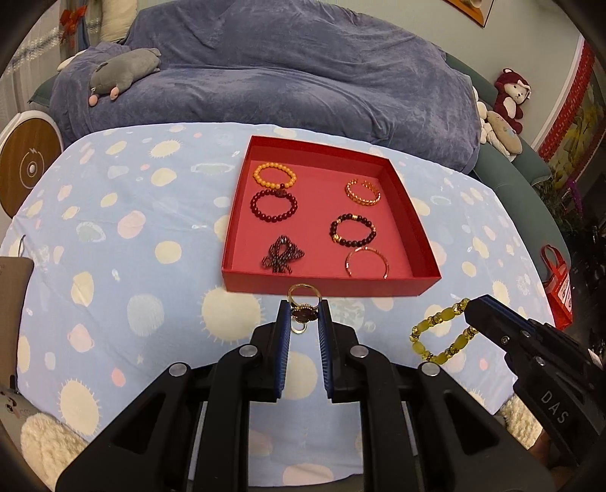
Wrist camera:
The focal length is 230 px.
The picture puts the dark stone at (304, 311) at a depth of 12.7 centimetres.
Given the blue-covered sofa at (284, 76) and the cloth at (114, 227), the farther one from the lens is the blue-covered sofa.
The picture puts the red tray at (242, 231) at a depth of 28.2 centimetres.
